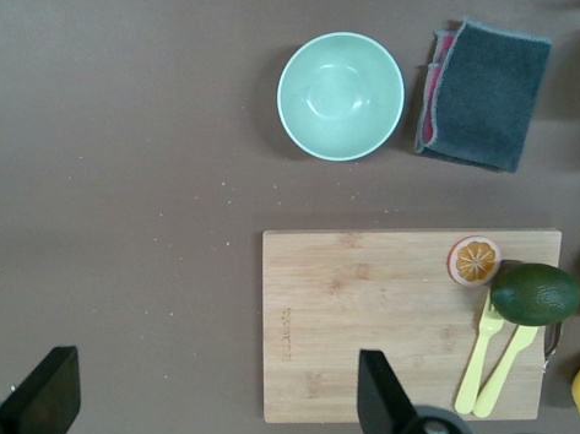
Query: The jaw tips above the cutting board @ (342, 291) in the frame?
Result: no
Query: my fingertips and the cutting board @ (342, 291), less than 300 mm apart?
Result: no
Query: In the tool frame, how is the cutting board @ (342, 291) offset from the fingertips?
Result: 113 mm to the right, 97 mm down and 355 mm forward
